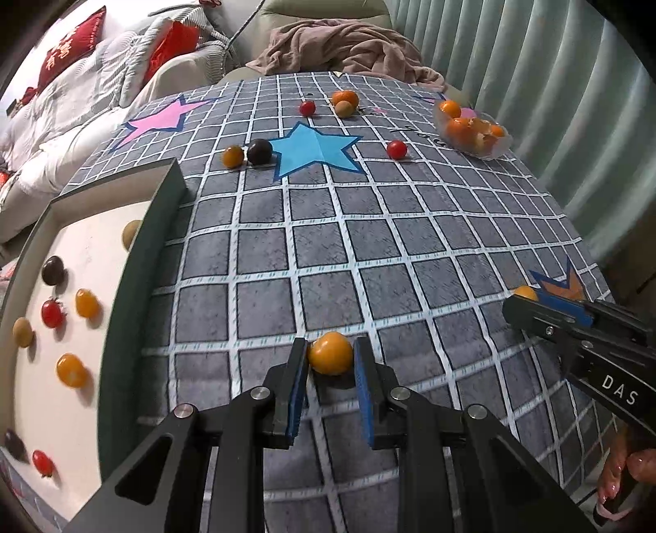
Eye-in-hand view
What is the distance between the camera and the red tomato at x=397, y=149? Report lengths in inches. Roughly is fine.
roughly 9 in

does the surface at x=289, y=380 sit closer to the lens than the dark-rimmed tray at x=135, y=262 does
yes

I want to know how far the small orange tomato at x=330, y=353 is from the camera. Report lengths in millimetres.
roughly 111 mm

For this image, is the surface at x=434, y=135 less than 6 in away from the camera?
no

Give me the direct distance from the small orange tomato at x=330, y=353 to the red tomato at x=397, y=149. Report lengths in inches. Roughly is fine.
roughly 9 in

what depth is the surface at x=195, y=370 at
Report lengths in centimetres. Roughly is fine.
roughly 12 cm

